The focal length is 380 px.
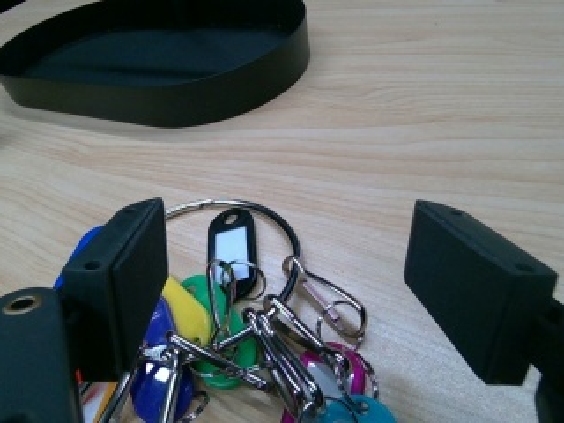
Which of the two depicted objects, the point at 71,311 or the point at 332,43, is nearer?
the point at 71,311

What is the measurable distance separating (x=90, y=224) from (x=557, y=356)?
0.191 metres

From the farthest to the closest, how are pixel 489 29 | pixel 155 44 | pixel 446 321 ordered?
pixel 155 44, pixel 489 29, pixel 446 321

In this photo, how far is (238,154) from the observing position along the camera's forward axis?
0.212 metres

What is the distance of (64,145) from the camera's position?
0.813 feet

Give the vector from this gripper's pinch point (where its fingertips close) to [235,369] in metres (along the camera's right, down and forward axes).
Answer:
(-0.015, 0.040, 0.005)

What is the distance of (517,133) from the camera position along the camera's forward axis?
19.0 centimetres

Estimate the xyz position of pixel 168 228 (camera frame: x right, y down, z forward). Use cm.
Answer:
(-5.5, 0.8, 18.0)

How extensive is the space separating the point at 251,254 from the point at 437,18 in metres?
0.242

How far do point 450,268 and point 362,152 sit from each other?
0.387 ft

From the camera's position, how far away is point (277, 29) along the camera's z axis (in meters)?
0.318

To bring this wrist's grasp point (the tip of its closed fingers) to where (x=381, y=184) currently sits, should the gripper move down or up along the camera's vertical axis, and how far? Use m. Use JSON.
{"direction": "up", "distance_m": 0.021}

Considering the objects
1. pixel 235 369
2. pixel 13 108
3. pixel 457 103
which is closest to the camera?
pixel 235 369

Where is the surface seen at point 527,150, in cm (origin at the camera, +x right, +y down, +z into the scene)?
(11.1, -2.8, 18.1)

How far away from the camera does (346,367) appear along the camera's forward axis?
0.114 m

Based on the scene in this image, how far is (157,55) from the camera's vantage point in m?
0.323

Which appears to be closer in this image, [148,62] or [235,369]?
[235,369]

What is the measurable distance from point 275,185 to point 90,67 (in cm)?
24.9

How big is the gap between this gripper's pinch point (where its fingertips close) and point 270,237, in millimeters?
55

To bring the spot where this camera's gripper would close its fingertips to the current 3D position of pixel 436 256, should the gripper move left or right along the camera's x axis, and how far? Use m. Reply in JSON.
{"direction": "right", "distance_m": 0.035}

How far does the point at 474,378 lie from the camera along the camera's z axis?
4.67 inches

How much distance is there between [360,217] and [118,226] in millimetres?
110

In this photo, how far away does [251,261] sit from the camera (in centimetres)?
15.2

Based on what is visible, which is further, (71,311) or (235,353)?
(235,353)

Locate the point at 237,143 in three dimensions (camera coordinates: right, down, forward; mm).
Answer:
(-26, -39, 219)

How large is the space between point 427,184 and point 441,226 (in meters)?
0.092

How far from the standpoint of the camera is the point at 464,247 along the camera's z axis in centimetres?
8.2
